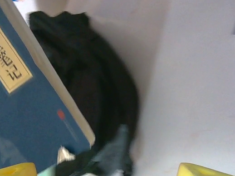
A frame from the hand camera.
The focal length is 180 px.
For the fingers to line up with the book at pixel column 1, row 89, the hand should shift 0.10 meters to the left.
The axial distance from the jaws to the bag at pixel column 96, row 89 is 0.19 meters.
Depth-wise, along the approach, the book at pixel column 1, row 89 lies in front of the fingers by 0.08 meters.
